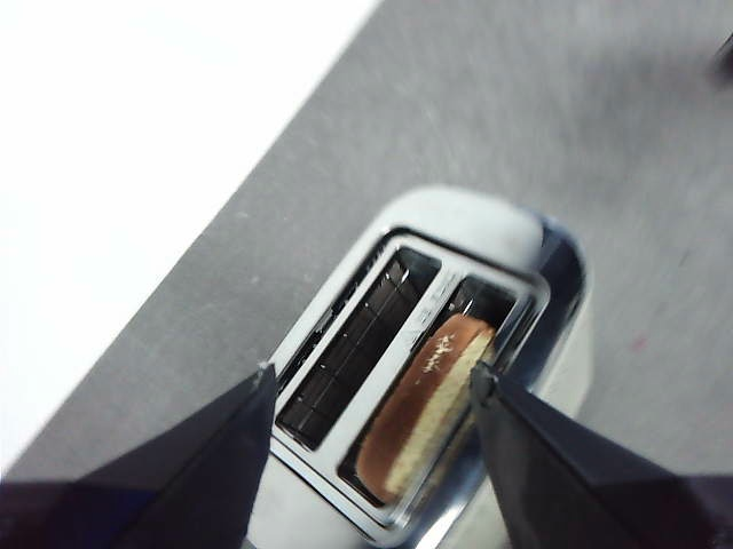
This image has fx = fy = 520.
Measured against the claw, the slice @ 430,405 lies right.
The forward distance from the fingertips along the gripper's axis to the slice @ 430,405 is 10 centimeters.
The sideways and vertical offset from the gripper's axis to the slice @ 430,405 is 2 centimeters right and 7 centimeters down.
